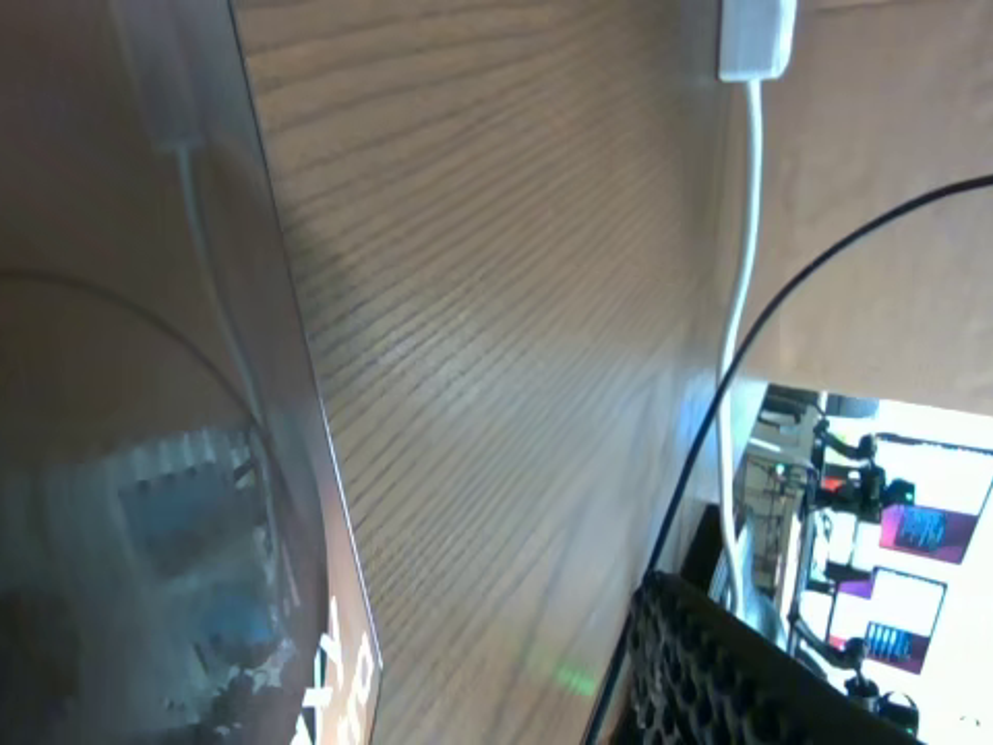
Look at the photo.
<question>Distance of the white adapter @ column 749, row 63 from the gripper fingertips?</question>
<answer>about 329 mm</answer>
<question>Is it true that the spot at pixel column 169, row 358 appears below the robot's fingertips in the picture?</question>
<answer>no</answer>
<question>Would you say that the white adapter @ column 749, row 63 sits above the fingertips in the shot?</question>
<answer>yes</answer>
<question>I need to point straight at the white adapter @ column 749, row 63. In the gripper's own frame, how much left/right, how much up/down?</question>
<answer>right by 157 mm; up by 65 mm</answer>
